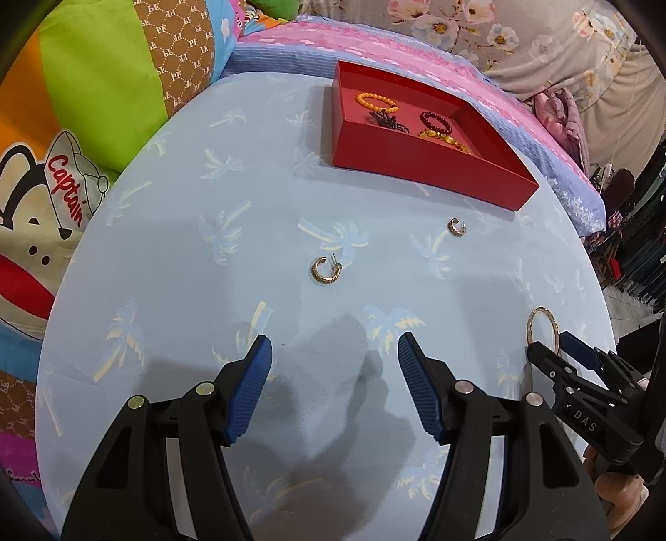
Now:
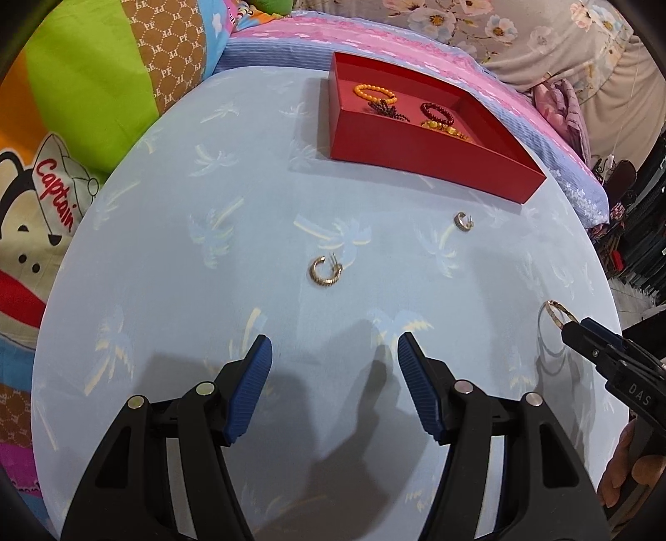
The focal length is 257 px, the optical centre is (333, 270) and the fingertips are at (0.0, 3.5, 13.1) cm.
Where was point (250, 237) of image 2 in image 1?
[257, 238]
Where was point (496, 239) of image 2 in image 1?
[488, 245]
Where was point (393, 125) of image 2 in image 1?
[393, 136]
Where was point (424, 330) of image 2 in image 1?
[416, 326]
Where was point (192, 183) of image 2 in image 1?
[201, 185]
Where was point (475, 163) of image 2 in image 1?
[471, 172]
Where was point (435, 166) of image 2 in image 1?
[431, 174]
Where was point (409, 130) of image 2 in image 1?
[408, 141]
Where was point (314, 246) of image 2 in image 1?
[316, 247]
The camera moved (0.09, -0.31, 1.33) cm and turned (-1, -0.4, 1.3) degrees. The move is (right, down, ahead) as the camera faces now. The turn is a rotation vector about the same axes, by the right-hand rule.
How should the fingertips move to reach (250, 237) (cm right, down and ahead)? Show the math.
In image 1: (257, 238)
Lens distortion: small
Corrected for the turn = (257, 238) rotated by (1, 0.4, -1.3) degrees = (258, 235)
Disparity in x = 258 - 250 = 8 px, too small to triangulate
Depth ~ 15.4 cm
Right of the camera ~ -5.2 cm
Down from the camera ~ -2.0 cm
From the fingertips = (right, down, depth) - fingertips = (-5.2, -2.0, 15.4) - (0.0, 3.5, 13.1) = (-5.2, -5.5, 2.3) cm
Between the fingers? no
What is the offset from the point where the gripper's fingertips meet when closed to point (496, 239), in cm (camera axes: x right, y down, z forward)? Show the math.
In image 1: (488, 245)
Lens distortion: too large to triangulate
Depth ~ 20.0 cm
Right of the camera ~ 15.1 cm
Down from the camera ~ -2.8 cm
From the fingertips = (right, down, depth) - fingertips = (15.1, -2.8, 20.0) - (0.0, 3.5, 13.1) = (15.1, -6.3, 6.9) cm
Between the fingers? no
